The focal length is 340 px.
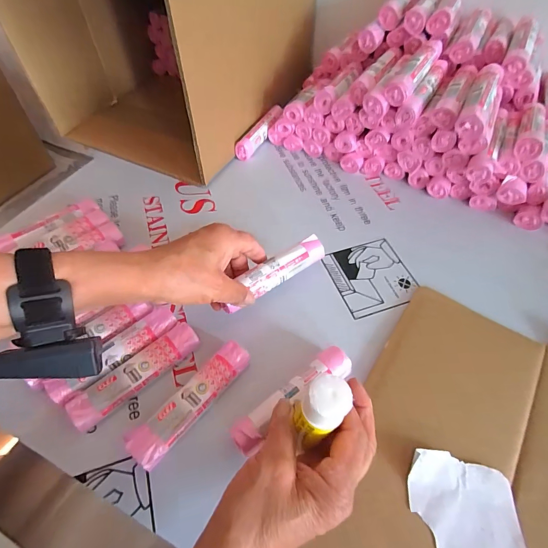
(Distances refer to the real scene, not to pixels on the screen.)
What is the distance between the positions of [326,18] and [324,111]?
37.5 centimetres

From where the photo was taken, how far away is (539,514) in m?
0.259

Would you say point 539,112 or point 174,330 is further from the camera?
point 539,112

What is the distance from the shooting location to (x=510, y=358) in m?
0.326

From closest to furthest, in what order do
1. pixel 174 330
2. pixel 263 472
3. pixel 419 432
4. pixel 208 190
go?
pixel 263 472, pixel 419 432, pixel 174 330, pixel 208 190

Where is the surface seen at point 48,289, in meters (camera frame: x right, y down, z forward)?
(-0.150, 0.011, 0.229)

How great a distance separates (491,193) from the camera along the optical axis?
442mm

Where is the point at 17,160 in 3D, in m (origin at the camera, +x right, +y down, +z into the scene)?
(-0.759, -0.336, 1.020)

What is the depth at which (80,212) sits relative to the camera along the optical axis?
0.431m

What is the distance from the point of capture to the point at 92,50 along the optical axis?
57.2 cm

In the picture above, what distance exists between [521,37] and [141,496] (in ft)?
2.191

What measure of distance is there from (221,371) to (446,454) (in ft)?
0.649

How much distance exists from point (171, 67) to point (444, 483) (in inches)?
30.62

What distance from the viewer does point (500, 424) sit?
0.954ft

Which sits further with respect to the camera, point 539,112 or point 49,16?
point 49,16

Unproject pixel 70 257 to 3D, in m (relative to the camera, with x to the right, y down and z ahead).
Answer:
(-0.144, -0.012, 0.244)

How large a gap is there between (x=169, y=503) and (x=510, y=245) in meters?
0.465

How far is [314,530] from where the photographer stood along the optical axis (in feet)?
0.664

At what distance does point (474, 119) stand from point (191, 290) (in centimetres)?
35.6

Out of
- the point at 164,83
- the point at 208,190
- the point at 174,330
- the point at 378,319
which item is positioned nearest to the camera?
the point at 174,330

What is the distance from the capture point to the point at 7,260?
229mm

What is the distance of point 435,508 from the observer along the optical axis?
263 millimetres

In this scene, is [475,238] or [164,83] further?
[164,83]
